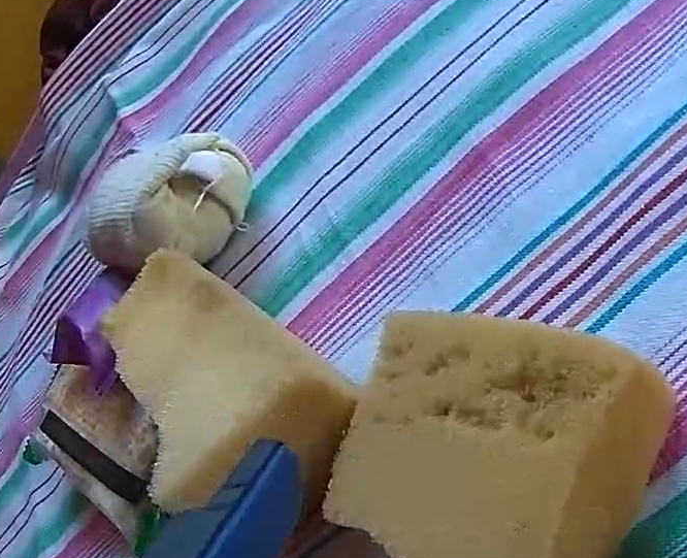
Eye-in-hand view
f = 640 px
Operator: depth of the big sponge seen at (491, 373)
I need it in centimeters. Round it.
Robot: The big sponge seen at (491, 373) has a depth from the camera of 13 centimeters.
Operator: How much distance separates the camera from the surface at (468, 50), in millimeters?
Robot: From the viewpoint of this photo, the surface at (468, 50) is 207 millimeters away.
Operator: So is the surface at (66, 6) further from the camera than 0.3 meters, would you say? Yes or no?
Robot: yes
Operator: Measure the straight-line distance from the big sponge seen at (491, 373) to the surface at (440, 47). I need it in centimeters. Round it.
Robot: The big sponge seen at (491, 373) and the surface at (440, 47) are 13 centimeters apart.
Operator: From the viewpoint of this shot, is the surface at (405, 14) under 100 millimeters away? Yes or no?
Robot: no
